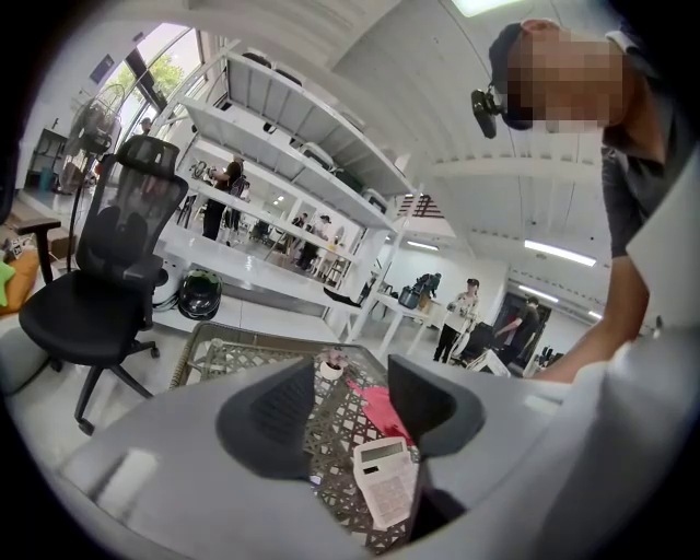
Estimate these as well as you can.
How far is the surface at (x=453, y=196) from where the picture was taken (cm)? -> The camera is 254.6 cm from the surface at (x=453, y=196).
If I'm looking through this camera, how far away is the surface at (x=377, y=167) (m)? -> Estimated at 1.267 m.
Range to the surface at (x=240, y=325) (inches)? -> 42.4 in or so.
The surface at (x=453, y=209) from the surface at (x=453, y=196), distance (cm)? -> About 28.2 cm apart.
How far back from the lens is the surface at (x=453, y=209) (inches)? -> I'd estimate 108.1 in.
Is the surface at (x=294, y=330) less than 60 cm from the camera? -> no
